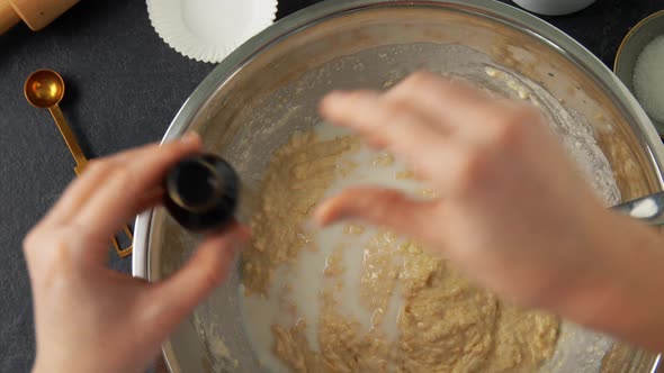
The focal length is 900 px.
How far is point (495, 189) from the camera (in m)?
0.28
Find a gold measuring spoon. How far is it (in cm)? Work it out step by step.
Location: (48, 99)
Endpoints: (35, 72), (129, 254)
Size in pixels = sqrt((129 - 35)**2 + (254 - 72)**2) = 205 px
Real size ~ 10.8 cm
Depth = focal length * real size / size in pixels = 900 * 10.8 / 205 = 47.4 cm
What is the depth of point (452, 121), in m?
0.29
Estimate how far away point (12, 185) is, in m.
0.47
